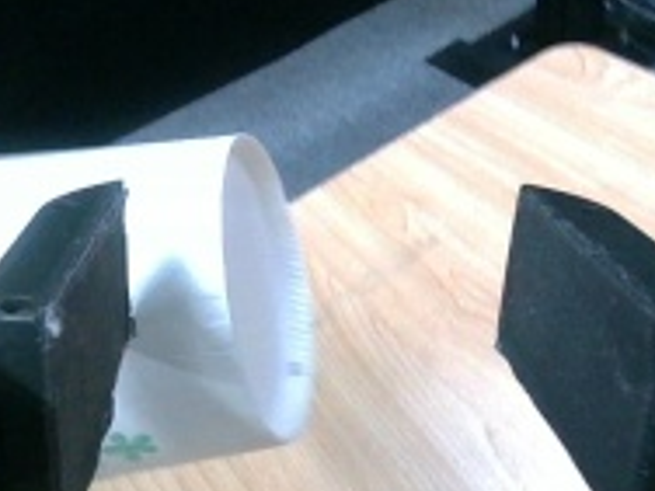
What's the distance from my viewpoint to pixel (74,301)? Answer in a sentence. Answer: Pixel (74,301) is at a depth of 7.3 cm.
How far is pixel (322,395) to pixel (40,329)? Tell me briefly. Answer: Straight-line distance, pixel (322,395) to pixel (40,329): 30.1 cm.
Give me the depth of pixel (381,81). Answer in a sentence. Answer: The image puts pixel (381,81) at a depth of 147.5 cm.
